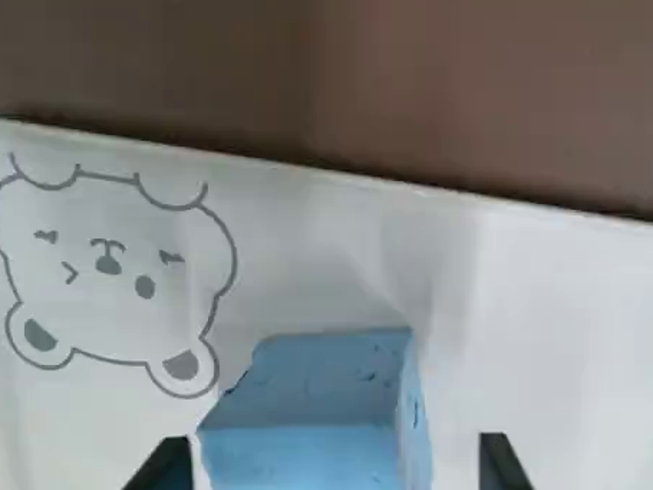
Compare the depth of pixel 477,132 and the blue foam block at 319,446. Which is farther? Pixel 477,132
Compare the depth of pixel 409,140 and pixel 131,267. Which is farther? Pixel 131,267
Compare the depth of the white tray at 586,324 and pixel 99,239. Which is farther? Pixel 99,239
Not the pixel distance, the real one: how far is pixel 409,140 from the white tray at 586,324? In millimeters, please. 88 millimeters
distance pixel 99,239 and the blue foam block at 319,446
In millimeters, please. 124 millimeters
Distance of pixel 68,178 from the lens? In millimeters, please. 214 millimeters
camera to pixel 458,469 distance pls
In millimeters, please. 211 millimeters
